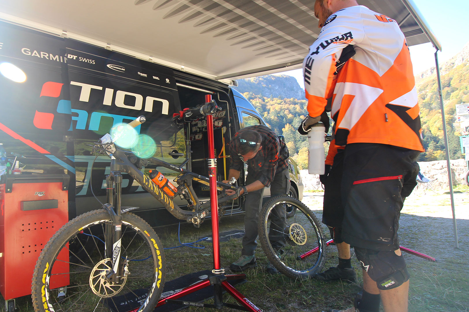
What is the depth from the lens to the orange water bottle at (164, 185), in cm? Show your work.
Edges: (149, 170), (175, 194)
Real span across the line of sight: about 31.0 cm
Span in the image = sqrt((175 - 149)^2 + (194 - 170)^2) = 35 px
Focal length: about 260 px
Distance = focal length * real span / span in the image = 260 * 31.0 / 35 = 230.3 cm
